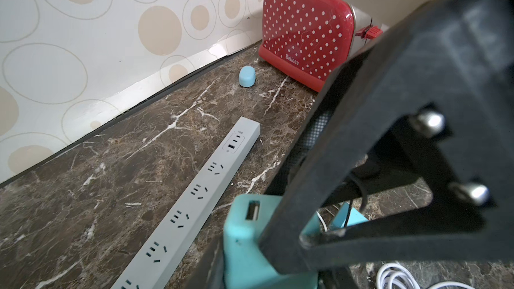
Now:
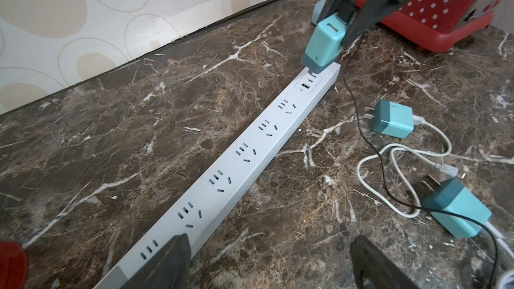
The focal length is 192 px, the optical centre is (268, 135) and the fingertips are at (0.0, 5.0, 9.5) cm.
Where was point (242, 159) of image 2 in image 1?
[176, 226]
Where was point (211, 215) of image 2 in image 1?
[149, 287]
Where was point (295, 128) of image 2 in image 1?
[226, 184]
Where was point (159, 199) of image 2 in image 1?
[101, 283]
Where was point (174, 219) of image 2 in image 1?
out of view
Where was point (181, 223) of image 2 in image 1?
out of view
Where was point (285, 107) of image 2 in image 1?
[214, 169]
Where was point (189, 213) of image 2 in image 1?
out of view
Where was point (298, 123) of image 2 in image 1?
[229, 179]
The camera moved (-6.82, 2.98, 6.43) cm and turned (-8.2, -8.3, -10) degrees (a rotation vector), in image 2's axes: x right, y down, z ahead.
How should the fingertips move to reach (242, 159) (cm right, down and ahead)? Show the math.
Match in image 1: (176, 226)
Lens distortion: small
Corrected for the turn = (176, 226) rotated by (8.2, 8.3, 10) degrees = (201, 177)
Shift in x = 201 − 242 = -41 px
Pixels from centre = 201 − 268 = -67 px
Depth = (focal length × move right − pixels from centre × move ahead) / shift = (192 × (-6.82) − (-67) × 6.43) / (-41) = (-1309.44 − (-430.81)) / (-41) = -878.63 / (-41) = 21.4 cm
Right of the camera ≈ -2.9 cm
Down from the camera ≈ 2.5 cm
Offset = (right, down, depth) − fingertips = (-2.9, 2.5, 21.4) − (0.0, 5.0, 9.5) = (-2.9, -2.5, 11.9) cm
Between the fingers? no
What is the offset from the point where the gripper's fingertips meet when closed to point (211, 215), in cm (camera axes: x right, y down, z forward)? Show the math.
Match in image 1: (149, 287)
Lens distortion: small
Corrected for the turn = (149, 287) rotated by (8.2, 8.3, 10) degrees = (174, 221)
Shift in x = 174 − 211 = -37 px
Pixels from centre = 174 − 268 = -94 px
Depth = (focal length × move right − pixels from centre × move ahead) / shift = (192 × (-6.82) − (-94) × 6.43) / (-37) = (-1309.44 − (-604.42)) / (-37) = -705.02 / (-37) = 19.1 cm
Right of the camera ≈ -5.7 cm
Down from the camera ≈ 7.4 cm
Offset = (right, down, depth) − fingertips = (-5.7, 7.4, 19.1) − (0.0, 5.0, 9.5) = (-5.7, 2.4, 9.6) cm
Between the fingers? no
